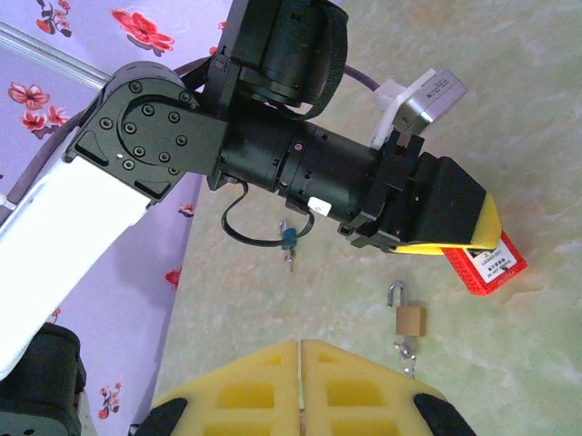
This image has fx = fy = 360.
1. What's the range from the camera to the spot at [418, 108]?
Roughly 237 millimetres
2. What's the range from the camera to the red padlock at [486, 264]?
Roughly 243 millimetres
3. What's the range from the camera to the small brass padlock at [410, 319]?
Roughly 300 millimetres
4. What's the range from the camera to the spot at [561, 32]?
Roughly 282 millimetres
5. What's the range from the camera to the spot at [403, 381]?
Roughly 66 millimetres
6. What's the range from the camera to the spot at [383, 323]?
Roughly 331 millimetres
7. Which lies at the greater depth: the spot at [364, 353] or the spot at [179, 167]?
The spot at [364, 353]
